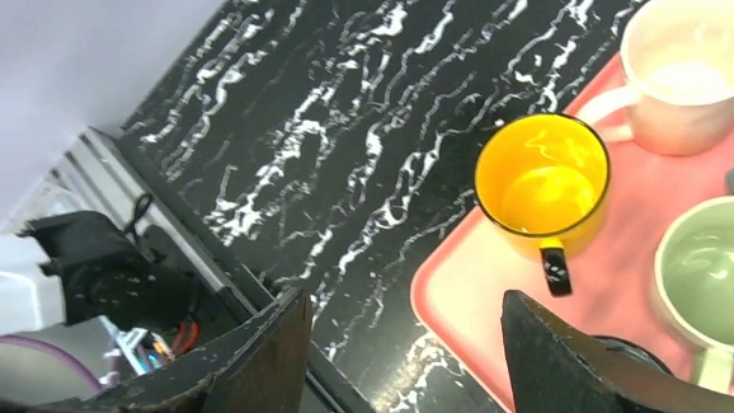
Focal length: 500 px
Q1. Which sideways direction is away from the pale green mug at (727, 273) for the gripper, left or right?
A1. Left

Q2. If the robot picked up the yellow mug at (545, 187), which horizontal direction would it need to carry it to reach the pale green mug at (727, 273)?
A2. Right

Q3. To line up with the pink mug at (692, 47), does the gripper go right or left?
A3. Right

Q4. To get the pink mug at (692, 47) onto the pale green mug at (727, 273), is the required image direction down or up?
A4. Down

